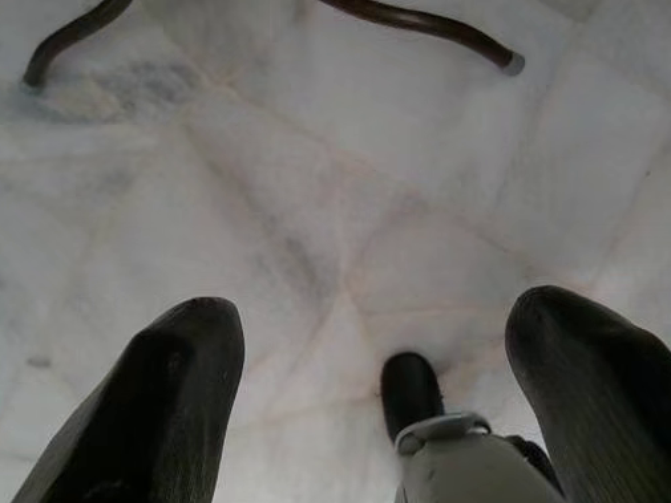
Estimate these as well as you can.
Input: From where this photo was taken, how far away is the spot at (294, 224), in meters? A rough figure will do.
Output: About 0.66 m from the camera.
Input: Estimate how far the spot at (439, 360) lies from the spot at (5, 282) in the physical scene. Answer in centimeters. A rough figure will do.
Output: My estimate is 56 cm.
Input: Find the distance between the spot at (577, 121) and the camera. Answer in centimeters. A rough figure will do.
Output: It's 66 cm away.
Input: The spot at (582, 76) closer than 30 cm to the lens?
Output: No.
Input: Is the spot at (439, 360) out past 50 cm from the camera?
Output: Yes.
